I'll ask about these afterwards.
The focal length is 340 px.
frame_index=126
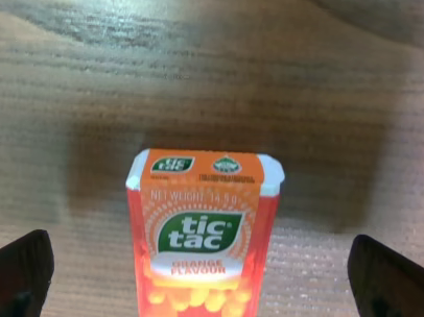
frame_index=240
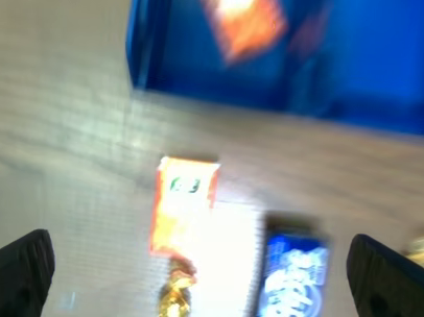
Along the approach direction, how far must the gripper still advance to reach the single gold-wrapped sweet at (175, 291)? approximately 9.6 cm
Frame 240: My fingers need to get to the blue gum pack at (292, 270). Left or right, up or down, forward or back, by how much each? right by 6.1 cm, down by 11.2 cm, forward by 9.4 cm
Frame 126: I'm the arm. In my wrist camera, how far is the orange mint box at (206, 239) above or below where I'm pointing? up by 1.0 cm
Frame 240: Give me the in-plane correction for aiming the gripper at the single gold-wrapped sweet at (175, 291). left by 1.9 cm, down by 14.1 cm
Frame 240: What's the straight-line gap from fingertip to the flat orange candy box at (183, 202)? approximately 14.4 cm
